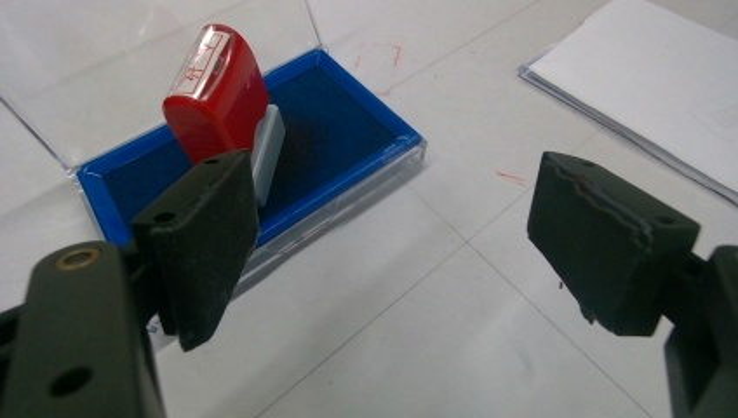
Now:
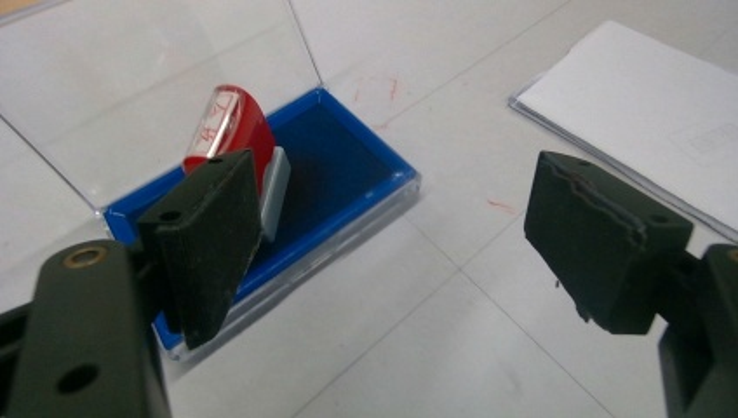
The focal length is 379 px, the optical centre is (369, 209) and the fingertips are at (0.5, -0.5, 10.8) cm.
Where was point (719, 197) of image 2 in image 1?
out of view
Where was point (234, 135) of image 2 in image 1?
[222, 78]
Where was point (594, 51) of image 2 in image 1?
[609, 23]
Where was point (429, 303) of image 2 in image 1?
[433, 278]
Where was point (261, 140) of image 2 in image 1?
[254, 94]
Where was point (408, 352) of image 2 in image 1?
[409, 329]
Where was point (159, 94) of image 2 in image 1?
[145, 54]
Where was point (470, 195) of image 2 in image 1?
[478, 166]
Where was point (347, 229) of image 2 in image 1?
[345, 196]
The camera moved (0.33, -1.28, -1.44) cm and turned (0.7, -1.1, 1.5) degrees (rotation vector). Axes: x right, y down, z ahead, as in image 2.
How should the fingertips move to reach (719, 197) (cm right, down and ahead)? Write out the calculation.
Match in image 1: out of view, so can't triangulate
Estimated depth ≈ 18.2 cm
Right of the camera ≈ 17.0 cm
Down from the camera ≈ -0.6 cm
Offset = (right, down, depth) − fingertips = (17.0, -0.6, 18.2) − (0.5, -0.5, 10.8) = (16.5, -0.1, 7.4) cm
Would the fingertips close on that exact spot? no
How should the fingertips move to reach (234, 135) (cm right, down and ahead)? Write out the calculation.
Match in image 1: (222, 78)
Lens distortion: small
Without the rotation = (222, 78) rotated by (-0.7, 1.1, -1.5) degrees = (228, 88)
Parallax in y = 88 − 135 = -47 px
Pixels from centre = 88 − 209 = -121 px
Depth = (focal length × move down − pixels from centre × move ahead) ÷ parallax = (379 × (-1.28) − (-121) × (-1.44)) ÷ (-47) = (-485.12 − 174.24) ÷ (-47) = -659.36 ÷ (-47) = 14.0 cm
Right of the camera = (x − centre x) × depth ÷ focal length = (234 − 369) × 14.0 ÷ 379 = -5.0 cm
Down from the camera = (y − centre y) × depth ÷ focal length = (135 − 209) × 14.0 ÷ 379 = -2.7 cm
Offset = (right, down, depth) − fingertips = (-5.0, -2.7, 14.0) − (0.5, -0.5, 10.8) = (-5.5, -2.2, 3.2) cm
Would the fingertips close on that exact spot? no
